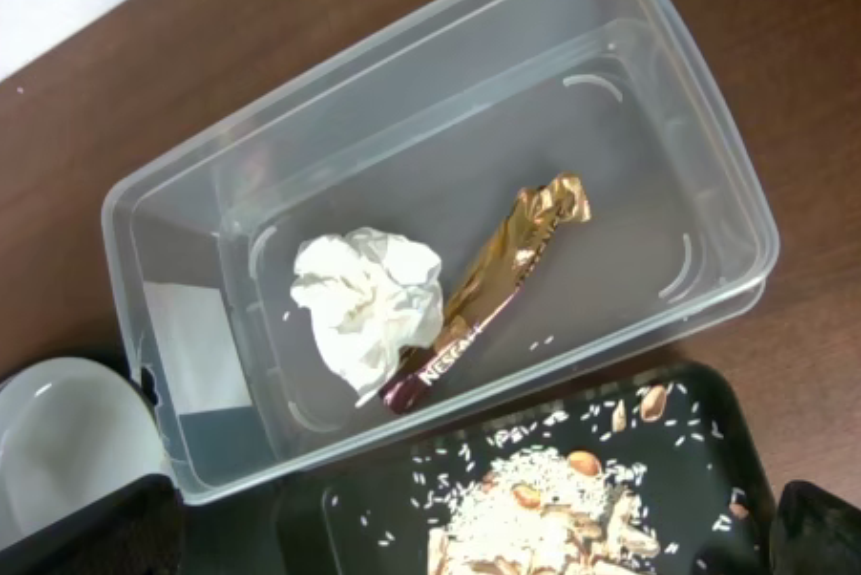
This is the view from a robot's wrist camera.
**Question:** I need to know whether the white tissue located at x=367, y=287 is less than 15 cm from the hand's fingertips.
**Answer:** No

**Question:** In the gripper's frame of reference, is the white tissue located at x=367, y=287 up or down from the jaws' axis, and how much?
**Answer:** Down by 7.8 cm

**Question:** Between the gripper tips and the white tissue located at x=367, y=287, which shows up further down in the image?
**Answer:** The gripper tips

